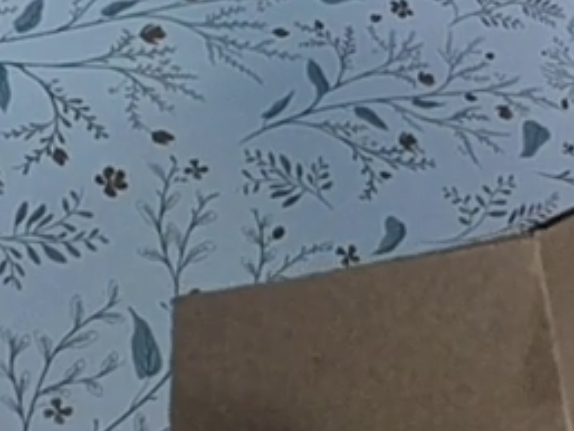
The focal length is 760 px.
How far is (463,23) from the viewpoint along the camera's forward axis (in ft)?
1.671

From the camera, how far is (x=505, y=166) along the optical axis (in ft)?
1.494

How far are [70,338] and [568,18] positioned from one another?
42.3 centimetres

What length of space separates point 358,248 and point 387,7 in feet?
0.607

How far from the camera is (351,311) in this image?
0.109m

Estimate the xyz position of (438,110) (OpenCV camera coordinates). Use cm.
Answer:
(9.5, -6.4, 46.5)

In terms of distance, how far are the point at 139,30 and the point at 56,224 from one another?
139 mm

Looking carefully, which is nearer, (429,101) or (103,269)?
(103,269)

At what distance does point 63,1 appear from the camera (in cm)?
44.1

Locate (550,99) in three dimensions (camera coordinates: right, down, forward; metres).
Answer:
(0.180, -0.075, 0.493)

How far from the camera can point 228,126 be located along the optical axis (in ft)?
1.391

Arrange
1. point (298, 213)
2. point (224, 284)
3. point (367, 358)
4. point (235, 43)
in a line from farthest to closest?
point (235, 43) > point (298, 213) > point (224, 284) > point (367, 358)

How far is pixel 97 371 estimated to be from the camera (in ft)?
1.124

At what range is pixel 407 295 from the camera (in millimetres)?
112

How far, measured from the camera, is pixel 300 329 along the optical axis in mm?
107

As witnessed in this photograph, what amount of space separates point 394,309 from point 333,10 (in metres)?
0.404

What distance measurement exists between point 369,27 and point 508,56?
10.1 centimetres

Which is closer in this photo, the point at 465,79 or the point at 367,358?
the point at 367,358

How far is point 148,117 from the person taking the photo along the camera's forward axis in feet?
1.362

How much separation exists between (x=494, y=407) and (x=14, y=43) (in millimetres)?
388

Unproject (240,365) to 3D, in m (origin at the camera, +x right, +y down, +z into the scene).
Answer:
(-0.006, 0.021, 0.103)

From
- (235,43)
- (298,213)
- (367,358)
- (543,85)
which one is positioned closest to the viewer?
(367,358)
